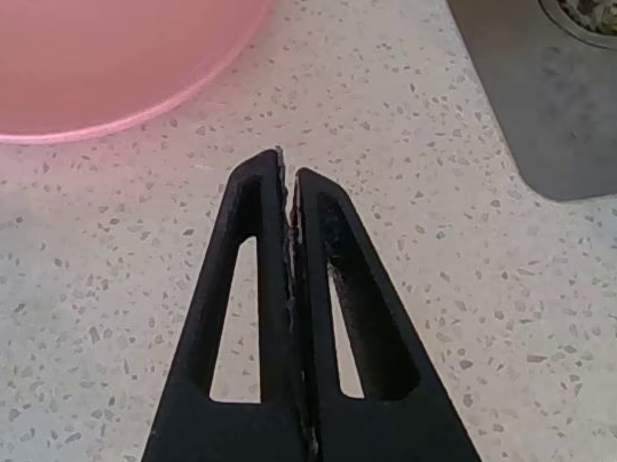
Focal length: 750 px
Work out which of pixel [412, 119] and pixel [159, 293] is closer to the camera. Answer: Pixel [159, 293].
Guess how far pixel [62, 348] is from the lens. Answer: Approximately 25.7 centimetres.
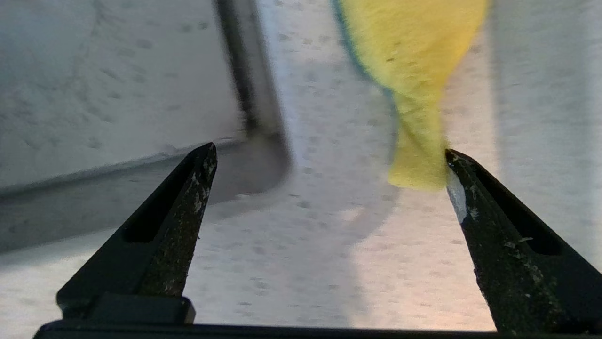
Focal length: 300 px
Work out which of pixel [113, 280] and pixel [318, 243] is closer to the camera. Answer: Pixel [113, 280].
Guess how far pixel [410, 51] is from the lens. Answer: Approximately 12.3 centimetres.
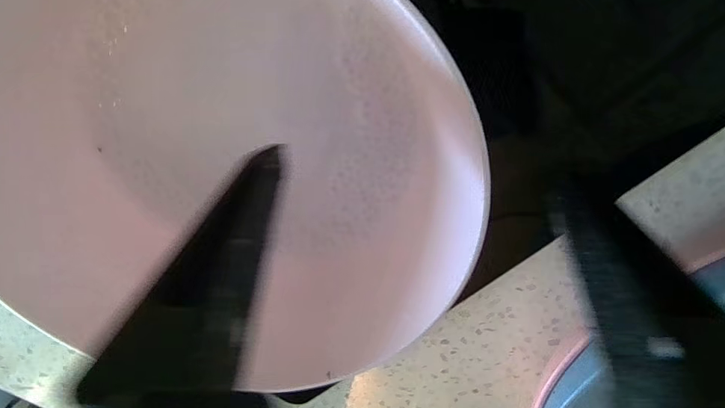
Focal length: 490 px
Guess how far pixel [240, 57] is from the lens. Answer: Approximately 13.3 centimetres.
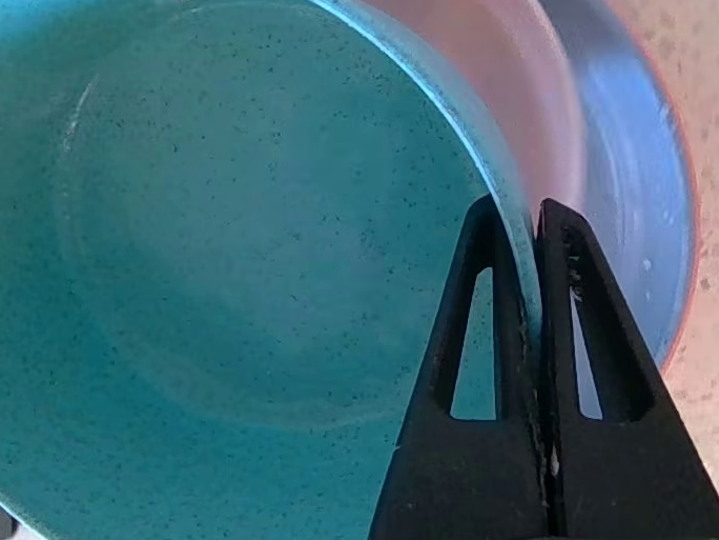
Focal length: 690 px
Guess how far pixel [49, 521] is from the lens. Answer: Approximately 19.4 centimetres.
